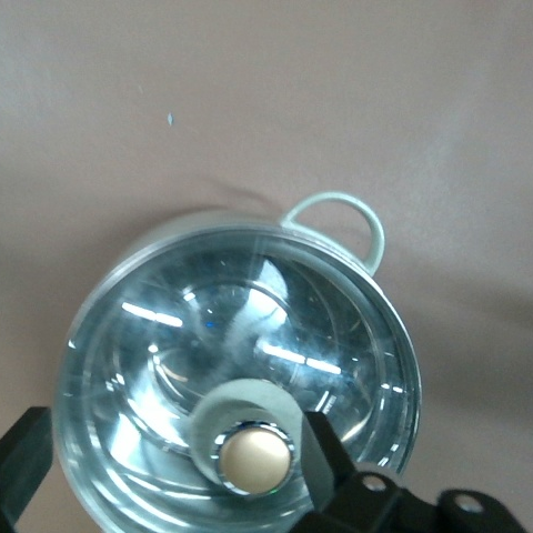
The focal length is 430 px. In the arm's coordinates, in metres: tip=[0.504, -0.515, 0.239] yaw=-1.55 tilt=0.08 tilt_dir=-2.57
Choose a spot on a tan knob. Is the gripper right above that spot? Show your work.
Tan knob: pixel (253, 458)
Where the gripper would land: (182, 304)
Gap right in the picture ≈ 0.038 m
Gap up in the picture ≈ -0.047 m
Picture right, in the arm's axes = (cos(yaw), sin(yaw)) = (cos(-1.55), sin(-1.55)) = (0.021, -1.000)
Picture up, in the arm's axes = (-sin(yaw), cos(yaw)) = (1.000, 0.021)
Move = gap right * picture right + gap up * picture up = 0.038 * (0.021, -1.000) + (-0.047) * (1.000, 0.021) = (-0.046, -0.039) m
Target = tip + move = (0.504, -0.515) + (-0.046, -0.039) = (0.458, -0.554) m
Distance to move = sqrt((-0.046)^2 + (-0.039)^2) = 0.060 m
Lined up (within 0.02 m)? 0.060 >= 0.02, so no
